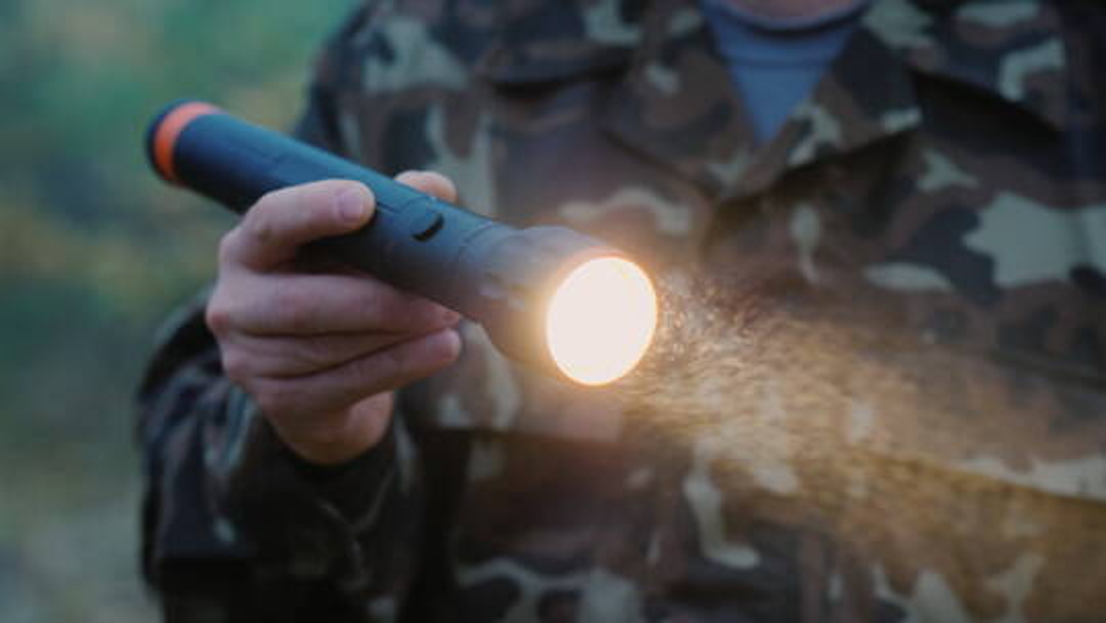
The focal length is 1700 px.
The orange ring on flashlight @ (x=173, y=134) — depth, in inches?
Approximately 30.7 in.
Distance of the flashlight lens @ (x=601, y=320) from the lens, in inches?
Approximately 22.8 in.
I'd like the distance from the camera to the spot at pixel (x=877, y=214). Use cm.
Approximately 91.6 cm.
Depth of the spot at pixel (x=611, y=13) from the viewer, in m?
Approximately 0.999 m.
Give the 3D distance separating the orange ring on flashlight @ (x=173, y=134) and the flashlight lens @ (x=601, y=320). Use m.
Approximately 0.289 m.
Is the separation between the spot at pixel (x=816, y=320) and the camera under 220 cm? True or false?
True.
